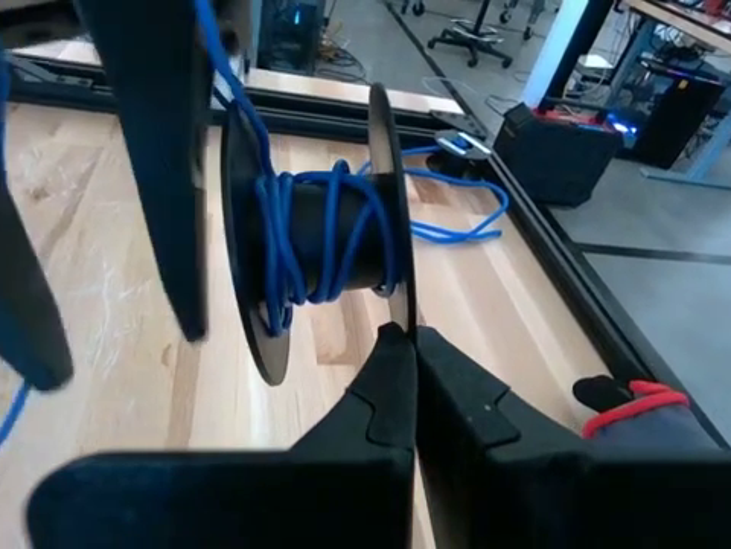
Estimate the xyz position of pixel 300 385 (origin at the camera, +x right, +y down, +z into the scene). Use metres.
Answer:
(-0.040, 0.068, 0.303)

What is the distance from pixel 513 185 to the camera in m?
0.537

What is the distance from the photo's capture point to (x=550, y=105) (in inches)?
80.35

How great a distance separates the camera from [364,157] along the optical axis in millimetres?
546

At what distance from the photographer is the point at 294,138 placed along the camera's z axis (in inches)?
21.36

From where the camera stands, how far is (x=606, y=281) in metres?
1.919

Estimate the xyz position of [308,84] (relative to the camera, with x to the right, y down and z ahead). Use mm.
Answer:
(-78, -259, 663)

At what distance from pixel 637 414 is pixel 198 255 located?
28.9 cm

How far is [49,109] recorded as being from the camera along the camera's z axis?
47.4 cm

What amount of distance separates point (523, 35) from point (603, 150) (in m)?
2.621

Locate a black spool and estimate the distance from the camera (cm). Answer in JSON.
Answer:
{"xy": [316, 243], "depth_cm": 10.9}

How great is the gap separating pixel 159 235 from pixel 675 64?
11.392ft

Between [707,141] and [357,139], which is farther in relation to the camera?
[707,141]

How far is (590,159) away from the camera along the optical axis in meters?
2.131

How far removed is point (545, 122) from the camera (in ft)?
6.410

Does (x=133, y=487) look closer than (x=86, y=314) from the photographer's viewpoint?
Yes

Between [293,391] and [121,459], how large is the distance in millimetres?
272

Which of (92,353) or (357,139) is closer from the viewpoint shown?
(92,353)
